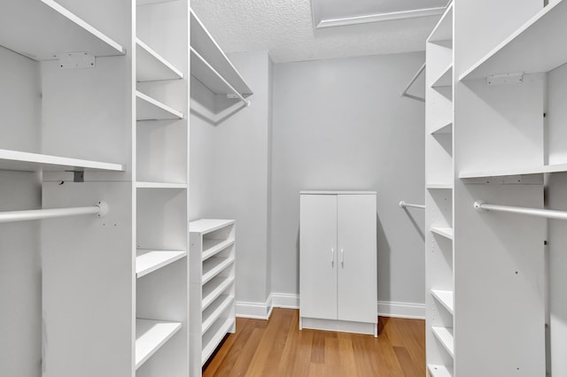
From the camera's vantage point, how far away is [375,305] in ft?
7.69

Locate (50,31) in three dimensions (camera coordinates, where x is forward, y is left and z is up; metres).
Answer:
(0.88, 0.74, 0.50)

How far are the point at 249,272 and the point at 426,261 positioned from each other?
1.61 m

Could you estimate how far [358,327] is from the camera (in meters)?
2.39

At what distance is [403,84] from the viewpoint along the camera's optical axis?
275 cm

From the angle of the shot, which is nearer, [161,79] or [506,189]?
[506,189]

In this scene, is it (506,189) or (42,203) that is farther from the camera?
(506,189)

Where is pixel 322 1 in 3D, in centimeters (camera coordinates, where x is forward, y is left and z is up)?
(206, -29, 141)

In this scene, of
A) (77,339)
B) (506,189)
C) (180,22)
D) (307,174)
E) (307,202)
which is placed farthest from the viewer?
(307,174)

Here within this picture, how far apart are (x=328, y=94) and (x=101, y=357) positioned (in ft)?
8.86

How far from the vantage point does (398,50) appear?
8.86 feet

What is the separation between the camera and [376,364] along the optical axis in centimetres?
197

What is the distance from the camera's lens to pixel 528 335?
1.21m

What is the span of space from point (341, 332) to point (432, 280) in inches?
40.1

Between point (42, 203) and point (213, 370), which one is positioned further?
point (213, 370)

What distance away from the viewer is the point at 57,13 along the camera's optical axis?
0.79 metres

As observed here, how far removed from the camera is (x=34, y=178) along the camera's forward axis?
108cm

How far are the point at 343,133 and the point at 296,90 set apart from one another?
2.22 feet

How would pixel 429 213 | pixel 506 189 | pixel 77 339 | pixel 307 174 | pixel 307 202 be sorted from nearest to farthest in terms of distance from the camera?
pixel 77 339 → pixel 506 189 → pixel 429 213 → pixel 307 202 → pixel 307 174

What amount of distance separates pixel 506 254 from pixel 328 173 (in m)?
1.76

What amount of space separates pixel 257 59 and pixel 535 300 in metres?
2.73

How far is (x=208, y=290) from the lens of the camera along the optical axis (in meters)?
2.07

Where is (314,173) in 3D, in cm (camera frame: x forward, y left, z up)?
(288, -32, 16)
